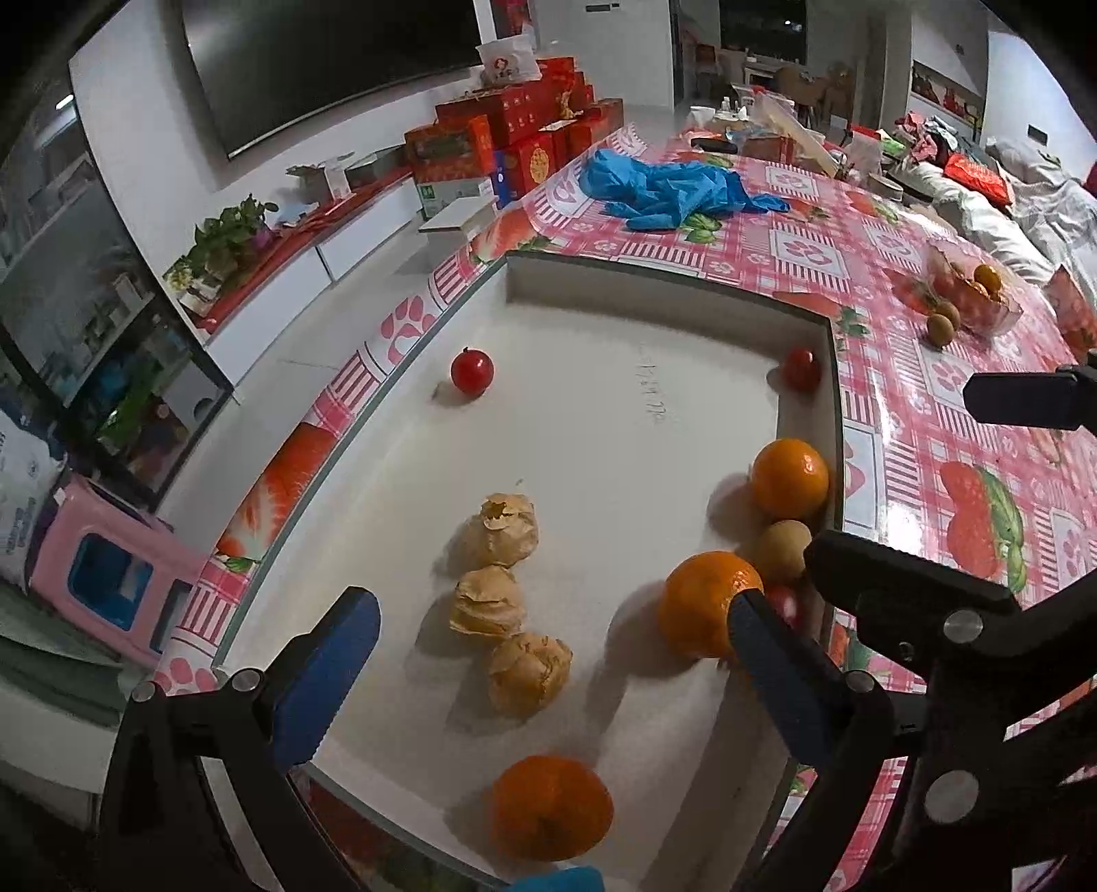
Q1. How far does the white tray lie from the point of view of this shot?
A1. 0.210 m

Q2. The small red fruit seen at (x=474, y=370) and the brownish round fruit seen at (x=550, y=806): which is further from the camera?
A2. The small red fruit

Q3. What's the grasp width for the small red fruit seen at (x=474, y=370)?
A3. 0.023 m

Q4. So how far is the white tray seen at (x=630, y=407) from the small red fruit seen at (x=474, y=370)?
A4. 0.083 m

